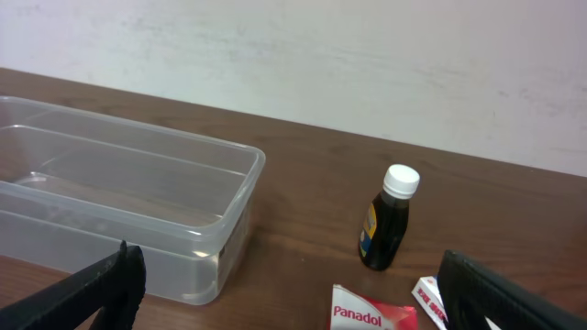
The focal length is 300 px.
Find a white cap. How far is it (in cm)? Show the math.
Pixel: (402, 177)
Endpoints: (385, 176), (416, 187)
Size in pixels = sqrt((416 - 385)^2 + (187 - 176)^2) = 33 px
True size ≈ 2.9 cm
Distance = focal length * true size / size in pixels = 300 * 2.9 / 33 = 26.4 cm
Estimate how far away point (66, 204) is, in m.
0.202
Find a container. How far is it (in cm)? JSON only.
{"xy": [111, 179], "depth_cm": 35.1}
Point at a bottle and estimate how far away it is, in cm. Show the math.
Pixel: (386, 219)
Endpoints: (368, 210), (407, 223)
Size in pixels = sqrt((407 - 368)^2 + (223 - 210)^2) = 41 px
True size ≈ 3.9 cm
Distance = focal length * true size / size in pixels = 300 * 3.9 / 41 = 28.5 cm
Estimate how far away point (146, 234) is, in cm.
20.6
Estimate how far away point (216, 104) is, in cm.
61.7
